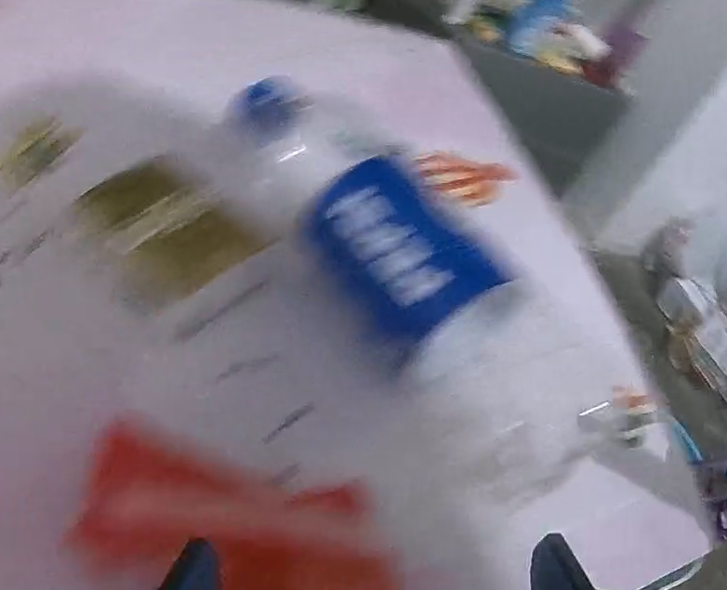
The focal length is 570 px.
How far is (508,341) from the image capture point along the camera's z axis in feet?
0.973

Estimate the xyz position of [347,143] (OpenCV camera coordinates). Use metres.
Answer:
(-0.011, -0.103, 0.377)

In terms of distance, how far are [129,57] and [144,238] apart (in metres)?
0.232

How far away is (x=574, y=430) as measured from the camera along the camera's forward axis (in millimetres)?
270

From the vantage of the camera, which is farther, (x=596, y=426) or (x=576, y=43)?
(x=576, y=43)

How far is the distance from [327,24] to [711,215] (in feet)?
4.578

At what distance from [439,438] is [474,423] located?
0.074 ft

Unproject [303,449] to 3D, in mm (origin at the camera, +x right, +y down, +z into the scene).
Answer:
(-23, 57, 207)

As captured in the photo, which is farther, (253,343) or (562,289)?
(562,289)

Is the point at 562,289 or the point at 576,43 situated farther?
the point at 576,43

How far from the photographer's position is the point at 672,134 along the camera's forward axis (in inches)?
50.38

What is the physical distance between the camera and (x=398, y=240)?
22.4cm

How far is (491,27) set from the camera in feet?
3.541

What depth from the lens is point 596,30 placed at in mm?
1243

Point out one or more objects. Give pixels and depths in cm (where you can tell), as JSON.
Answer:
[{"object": "clear bottle", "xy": [412, 259]}, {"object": "red wrapper", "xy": [244, 548], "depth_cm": 15.9}, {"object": "greenish packet", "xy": [180, 230], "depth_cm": 22.3}]

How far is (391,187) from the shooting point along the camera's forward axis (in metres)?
0.236

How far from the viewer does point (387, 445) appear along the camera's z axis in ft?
0.728

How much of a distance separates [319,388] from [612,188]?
1.447 m
